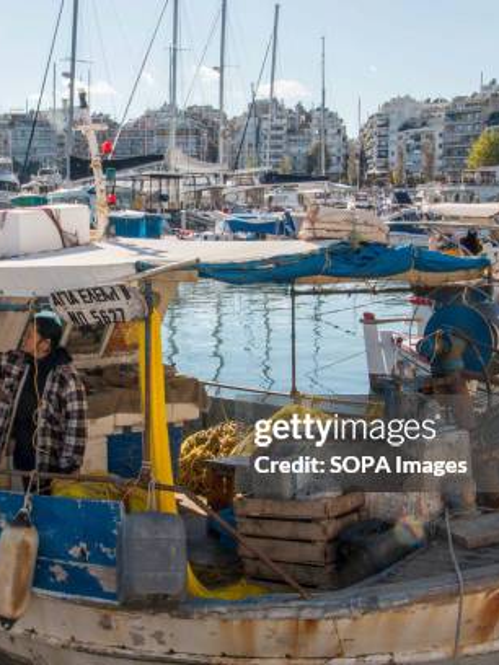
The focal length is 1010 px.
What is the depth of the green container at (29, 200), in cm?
952.0
